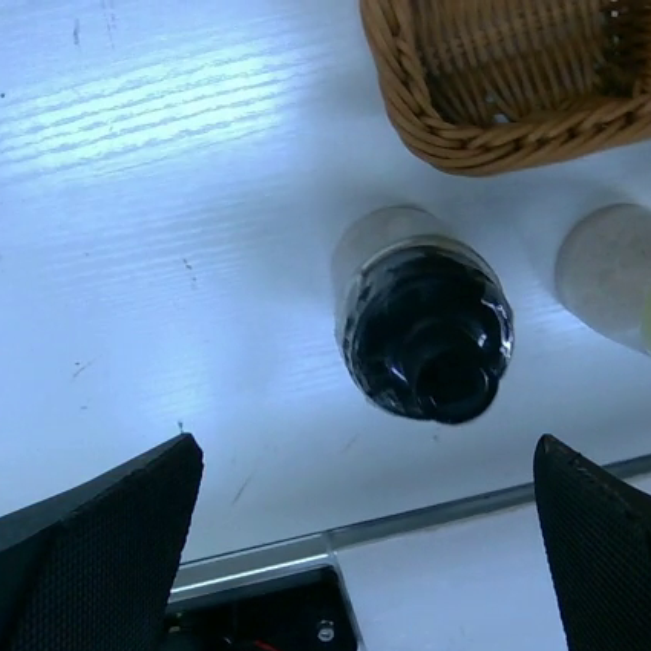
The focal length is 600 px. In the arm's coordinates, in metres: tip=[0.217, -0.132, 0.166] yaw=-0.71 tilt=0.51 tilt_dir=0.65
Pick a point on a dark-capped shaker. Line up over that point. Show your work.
Dark-capped shaker: pixel (423, 330)
Going straight down, the gripper lands at: (351, 364)
Gap right in the picture ≈ 0.021 m
Gap up in the picture ≈ 0.015 m
Picture right, in the arm's axes = (cos(yaw), sin(yaw)) = (cos(-0.71), sin(-0.71)) = (0.758, -0.652)
Picture up, in the arm's axes = (-sin(yaw), cos(yaw)) = (0.652, 0.758)
Move = gap right * picture right + gap up * picture up = 0.021 * (0.758, -0.652) + 0.015 * (0.652, 0.758) = (0.026, -0.002) m
Target = tip + move = (0.217, -0.132) + (0.026, -0.002) = (0.243, -0.134) m
Distance to move = sqrt(0.026^2 + (-0.002)^2) = 0.026 m
Lined up before moving (within 0.02 m)? 0.026 >= 0.02, so no
